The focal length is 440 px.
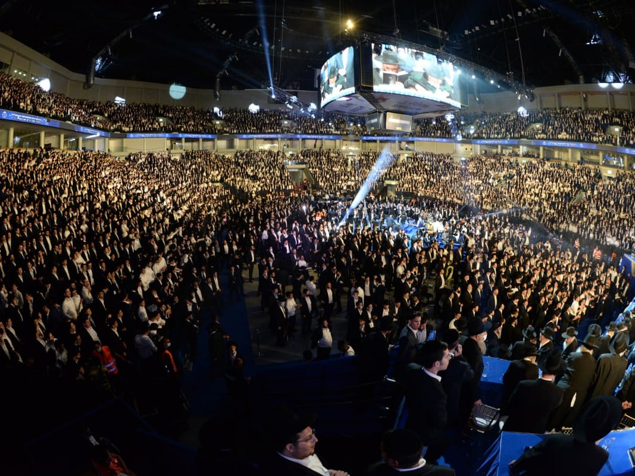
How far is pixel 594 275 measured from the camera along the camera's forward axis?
1392 centimetres

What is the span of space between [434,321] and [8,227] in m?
10.5

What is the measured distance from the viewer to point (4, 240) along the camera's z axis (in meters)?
9.47

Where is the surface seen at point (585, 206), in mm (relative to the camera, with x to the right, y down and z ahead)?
(14937, -1777, 24630)

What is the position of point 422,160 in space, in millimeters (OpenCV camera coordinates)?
(9662, -7116, 40637)

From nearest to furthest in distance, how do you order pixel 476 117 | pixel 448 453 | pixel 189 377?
pixel 448 453, pixel 189 377, pixel 476 117

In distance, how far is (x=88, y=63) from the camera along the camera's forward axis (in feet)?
120

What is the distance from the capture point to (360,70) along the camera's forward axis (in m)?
17.8

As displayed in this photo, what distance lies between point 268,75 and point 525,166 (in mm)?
27256

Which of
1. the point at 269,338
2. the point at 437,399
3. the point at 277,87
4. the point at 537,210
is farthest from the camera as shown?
the point at 277,87

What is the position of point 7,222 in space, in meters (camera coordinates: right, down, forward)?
(-7.70, -0.39, 10.85)

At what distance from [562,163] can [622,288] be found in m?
24.9

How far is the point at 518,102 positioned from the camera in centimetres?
4193

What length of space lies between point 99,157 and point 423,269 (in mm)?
22163

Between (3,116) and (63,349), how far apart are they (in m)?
18.5

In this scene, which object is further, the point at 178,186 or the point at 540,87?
the point at 540,87

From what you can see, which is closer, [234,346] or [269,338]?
[234,346]

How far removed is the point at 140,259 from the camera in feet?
38.7

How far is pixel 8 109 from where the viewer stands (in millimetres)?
20142

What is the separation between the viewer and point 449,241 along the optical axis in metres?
17.6

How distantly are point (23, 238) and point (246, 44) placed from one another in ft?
91.9

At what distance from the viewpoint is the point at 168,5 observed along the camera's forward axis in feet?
84.2

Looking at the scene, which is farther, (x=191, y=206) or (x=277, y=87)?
(x=277, y=87)
